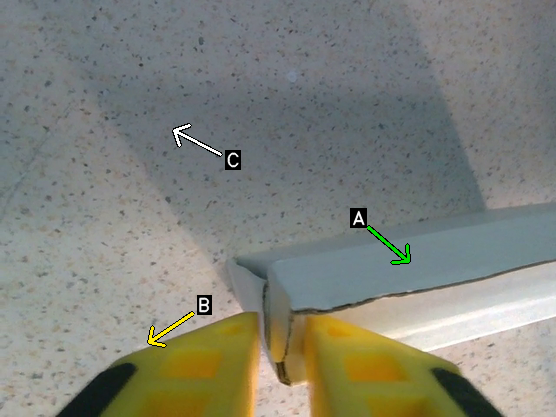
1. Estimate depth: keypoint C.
~21.2 centimeters.
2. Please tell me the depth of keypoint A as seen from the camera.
~11.1 centimeters.
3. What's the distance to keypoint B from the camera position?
~20.3 centimeters.
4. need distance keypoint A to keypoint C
~16.2 centimeters.
